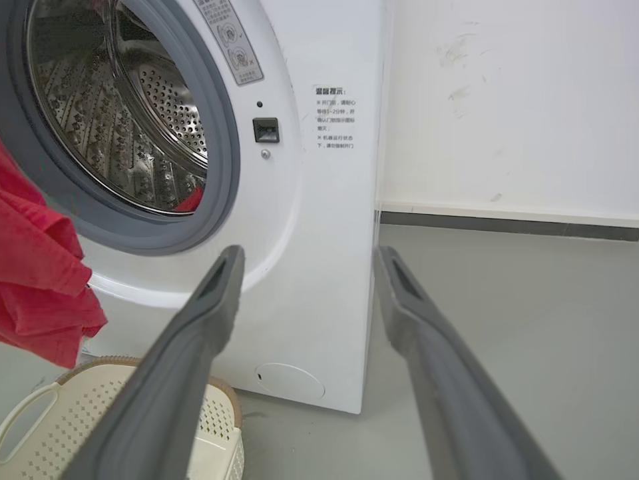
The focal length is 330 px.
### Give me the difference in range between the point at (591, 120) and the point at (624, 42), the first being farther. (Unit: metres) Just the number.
0.096

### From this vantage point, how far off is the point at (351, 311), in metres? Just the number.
0.382

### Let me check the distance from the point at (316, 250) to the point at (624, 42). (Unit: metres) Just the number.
0.787

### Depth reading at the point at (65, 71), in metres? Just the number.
0.476

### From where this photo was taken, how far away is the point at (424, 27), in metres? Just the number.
0.698

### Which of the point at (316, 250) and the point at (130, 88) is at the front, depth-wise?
point at (316, 250)

